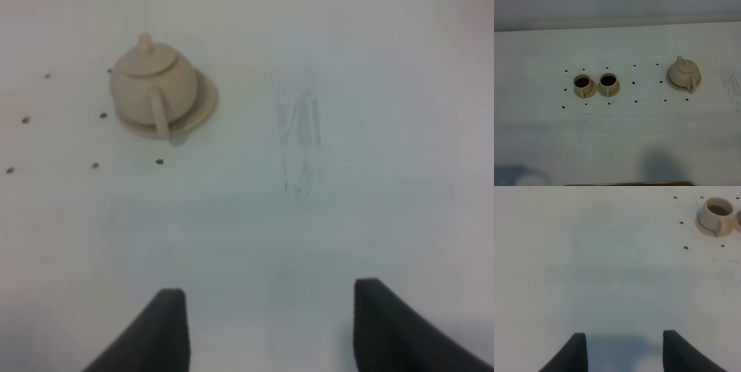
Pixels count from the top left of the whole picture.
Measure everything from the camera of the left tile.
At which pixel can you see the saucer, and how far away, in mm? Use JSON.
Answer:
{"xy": [202, 100], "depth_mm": 508}

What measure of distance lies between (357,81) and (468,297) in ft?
0.85

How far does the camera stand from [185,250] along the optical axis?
0.41m

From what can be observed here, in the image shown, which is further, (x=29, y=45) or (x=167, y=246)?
(x=29, y=45)

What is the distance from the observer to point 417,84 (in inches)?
20.07

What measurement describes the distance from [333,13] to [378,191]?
27.5 centimetres

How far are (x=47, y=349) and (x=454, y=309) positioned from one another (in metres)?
0.31

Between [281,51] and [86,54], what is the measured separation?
23.7 cm

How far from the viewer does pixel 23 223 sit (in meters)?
0.44

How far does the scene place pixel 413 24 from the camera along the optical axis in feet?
1.87

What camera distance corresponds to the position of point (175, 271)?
399 millimetres

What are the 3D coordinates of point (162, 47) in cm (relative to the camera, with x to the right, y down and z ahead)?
(-8.6, -13.8, 47.0)

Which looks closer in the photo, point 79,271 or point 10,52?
point 79,271

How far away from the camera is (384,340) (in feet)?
0.32

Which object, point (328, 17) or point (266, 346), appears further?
point (328, 17)

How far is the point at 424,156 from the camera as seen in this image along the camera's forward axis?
45.2cm

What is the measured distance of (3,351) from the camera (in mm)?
368

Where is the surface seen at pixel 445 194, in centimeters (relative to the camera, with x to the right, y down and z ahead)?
(17.6, 0.7, 42.5)
